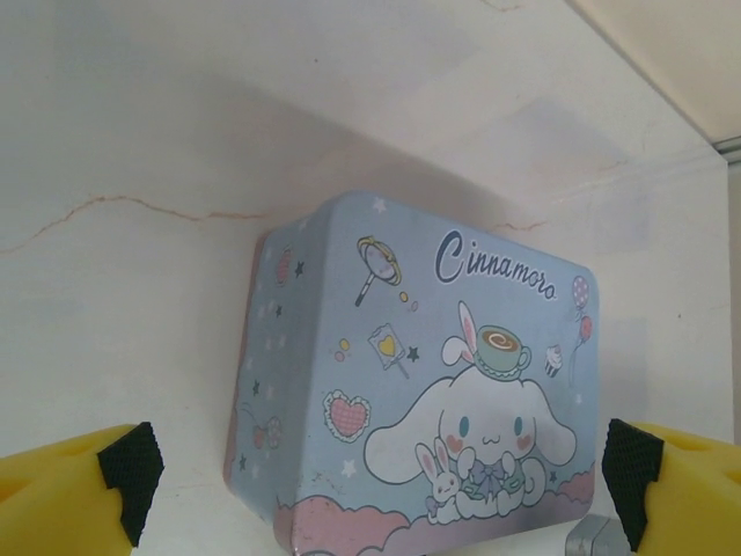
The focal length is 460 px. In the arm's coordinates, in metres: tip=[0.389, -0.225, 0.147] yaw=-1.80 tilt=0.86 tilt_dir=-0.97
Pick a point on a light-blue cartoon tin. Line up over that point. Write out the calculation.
Light-blue cartoon tin: at (415, 411)
Spot straight below the gripper: (194, 394)
Error right in the picture ≈ 0.057 m
Error up in the picture ≈ -0.004 m
Picture right, in the arm's axes = (cos(yaw), sin(yaw)) = (cos(-1.80), sin(-1.80)) = (-0.227, -0.974)
Picture up, in the arm's axes = (-sin(yaw), cos(yaw)) = (0.974, -0.227)
Move = error right * picture right + error up * picture up = 0.057 * (-0.227, -0.974) + (-0.004) * (0.974, -0.227) = (-0.017, -0.055) m
New position = tip + move = (0.389, -0.225) + (-0.017, -0.055) = (0.372, -0.280) m
Distance to move = sqrt((-0.017)^2 + (-0.055)^2) = 0.058 m
Lined up before the move (within 0.02 m)? 0.058 >= 0.02, so no
